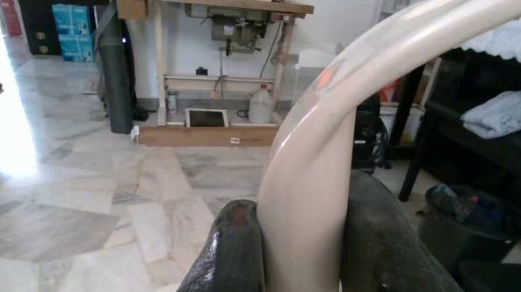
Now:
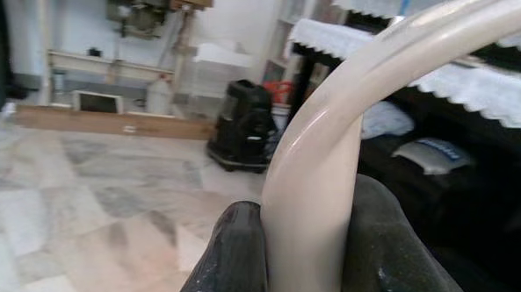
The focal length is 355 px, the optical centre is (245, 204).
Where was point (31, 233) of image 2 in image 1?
[158, 242]
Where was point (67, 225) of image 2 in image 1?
[186, 235]
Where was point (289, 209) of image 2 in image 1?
moved
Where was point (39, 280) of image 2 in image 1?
[166, 285]
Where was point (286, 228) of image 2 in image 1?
moved
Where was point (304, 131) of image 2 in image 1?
on the gripper
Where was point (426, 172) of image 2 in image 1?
out of view
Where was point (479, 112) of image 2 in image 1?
out of view
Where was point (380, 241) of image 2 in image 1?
on the gripper
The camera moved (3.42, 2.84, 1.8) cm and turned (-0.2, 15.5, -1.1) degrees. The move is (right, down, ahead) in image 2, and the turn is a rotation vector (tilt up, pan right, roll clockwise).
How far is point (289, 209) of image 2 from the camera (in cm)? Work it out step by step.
In image 1: it moved, so can't triangulate
Depth ≈ 7.6 cm
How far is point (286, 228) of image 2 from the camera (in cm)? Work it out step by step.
In image 1: it moved, so can't triangulate
Depth ≈ 7.8 cm
